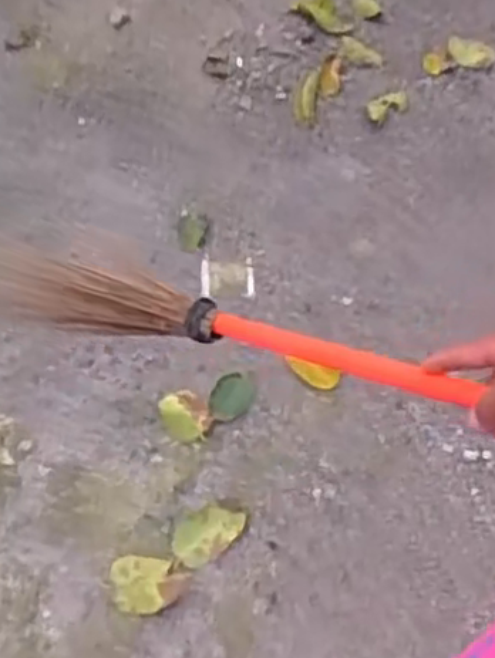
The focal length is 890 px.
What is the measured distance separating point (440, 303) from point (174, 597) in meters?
0.747

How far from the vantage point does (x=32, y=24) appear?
6.783 ft

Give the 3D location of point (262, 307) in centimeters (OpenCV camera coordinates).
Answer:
(2.9, -3.9, 164.0)

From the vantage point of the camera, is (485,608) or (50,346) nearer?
(485,608)

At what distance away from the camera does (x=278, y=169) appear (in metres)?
1.808

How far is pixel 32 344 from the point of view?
5.289 ft

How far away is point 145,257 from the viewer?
1711 millimetres

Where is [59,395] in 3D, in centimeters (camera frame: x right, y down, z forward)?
(-32.2, 11.5, 155.6)

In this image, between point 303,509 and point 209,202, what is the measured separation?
661mm

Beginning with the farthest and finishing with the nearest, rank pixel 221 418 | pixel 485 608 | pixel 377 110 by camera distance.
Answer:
pixel 377 110
pixel 221 418
pixel 485 608

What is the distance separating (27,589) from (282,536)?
0.400m

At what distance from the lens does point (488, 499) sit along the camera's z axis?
4.799 feet

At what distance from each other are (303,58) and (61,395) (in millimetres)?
912

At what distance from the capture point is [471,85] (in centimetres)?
192.8

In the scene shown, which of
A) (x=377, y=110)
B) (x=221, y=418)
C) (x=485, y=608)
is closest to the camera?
(x=485, y=608)

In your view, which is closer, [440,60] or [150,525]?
[150,525]

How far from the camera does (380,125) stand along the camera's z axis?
6.156 ft

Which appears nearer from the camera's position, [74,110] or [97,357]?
[97,357]

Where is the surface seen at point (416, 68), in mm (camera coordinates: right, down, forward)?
(355, -546, 1871)

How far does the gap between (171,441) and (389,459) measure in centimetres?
36.7

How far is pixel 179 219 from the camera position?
1.765m

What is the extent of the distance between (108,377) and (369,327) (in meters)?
0.481

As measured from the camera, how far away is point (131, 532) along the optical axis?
1432mm
